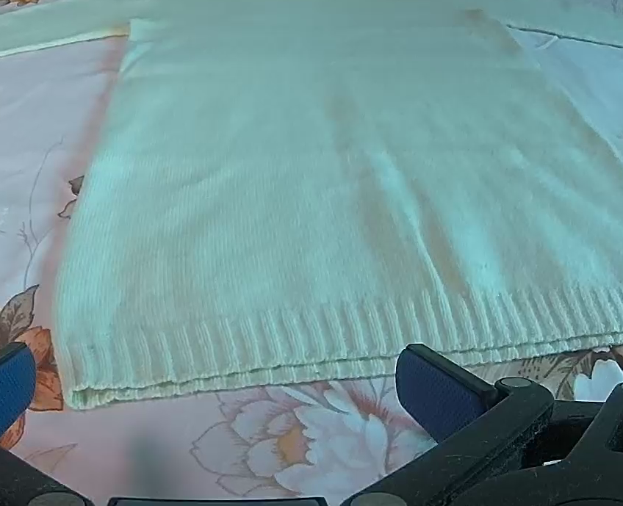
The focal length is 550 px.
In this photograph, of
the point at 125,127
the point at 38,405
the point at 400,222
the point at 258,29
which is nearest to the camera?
the point at 38,405

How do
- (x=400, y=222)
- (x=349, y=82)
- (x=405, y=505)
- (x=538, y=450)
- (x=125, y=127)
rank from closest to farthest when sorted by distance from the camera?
1. (x=405, y=505)
2. (x=538, y=450)
3. (x=400, y=222)
4. (x=125, y=127)
5. (x=349, y=82)

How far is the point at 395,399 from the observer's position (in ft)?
0.735

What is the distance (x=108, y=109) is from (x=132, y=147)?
58mm

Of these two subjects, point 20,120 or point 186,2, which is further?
point 186,2

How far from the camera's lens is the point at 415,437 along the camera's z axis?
212 millimetres

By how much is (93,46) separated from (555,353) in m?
0.451

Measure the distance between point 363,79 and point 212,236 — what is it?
20.7cm

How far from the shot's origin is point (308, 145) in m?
0.348

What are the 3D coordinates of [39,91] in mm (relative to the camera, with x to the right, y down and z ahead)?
(-219, -132, 396)

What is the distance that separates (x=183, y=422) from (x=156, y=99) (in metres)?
0.259

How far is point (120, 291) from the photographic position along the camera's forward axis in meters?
0.254

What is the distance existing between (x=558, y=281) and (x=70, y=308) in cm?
24.8

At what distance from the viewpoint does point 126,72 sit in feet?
1.359

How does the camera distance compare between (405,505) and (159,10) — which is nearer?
(405,505)

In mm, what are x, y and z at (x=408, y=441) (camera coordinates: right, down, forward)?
(40, 75, 211)

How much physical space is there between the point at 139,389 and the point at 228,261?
0.272 ft

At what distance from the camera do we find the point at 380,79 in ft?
1.375

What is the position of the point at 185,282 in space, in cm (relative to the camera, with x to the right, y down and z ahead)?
(-6.0, 1.4, 26.0)

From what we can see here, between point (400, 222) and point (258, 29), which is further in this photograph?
point (258, 29)

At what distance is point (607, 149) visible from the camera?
371 millimetres

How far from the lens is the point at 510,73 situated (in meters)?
0.443

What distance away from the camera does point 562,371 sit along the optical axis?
237 mm
